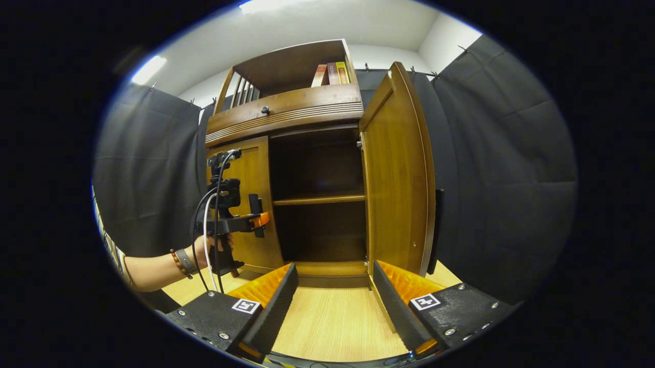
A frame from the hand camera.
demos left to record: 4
Question: depth from camera for the books at <331, 74>
Give it in inches.
Answer: 21.9

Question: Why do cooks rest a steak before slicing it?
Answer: Resting lets the juices settle back into the meat so fewer run out when it's cut.

Question: Please tell me the depth of the surface at <384, 147> as seen from the camera. Give it in inches.
Answer: 9.5

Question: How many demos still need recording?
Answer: There are 4 demos left to record.

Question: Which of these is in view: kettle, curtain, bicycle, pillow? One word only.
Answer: Curtain

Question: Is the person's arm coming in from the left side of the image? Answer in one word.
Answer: Yes

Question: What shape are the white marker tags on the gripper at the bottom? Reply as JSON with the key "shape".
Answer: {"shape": "square"}

